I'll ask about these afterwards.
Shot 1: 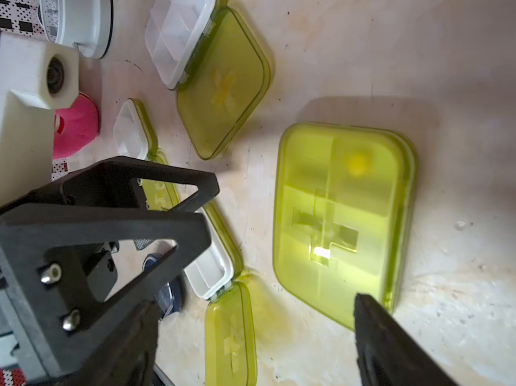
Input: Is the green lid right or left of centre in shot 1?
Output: Right
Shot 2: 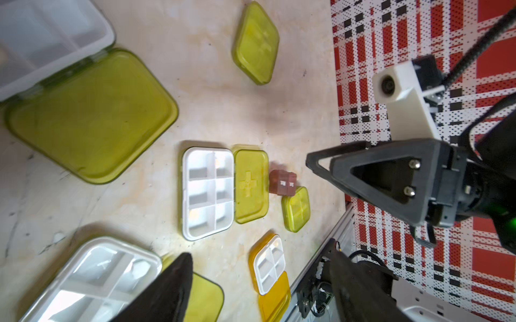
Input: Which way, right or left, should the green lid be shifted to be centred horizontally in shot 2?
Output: Right
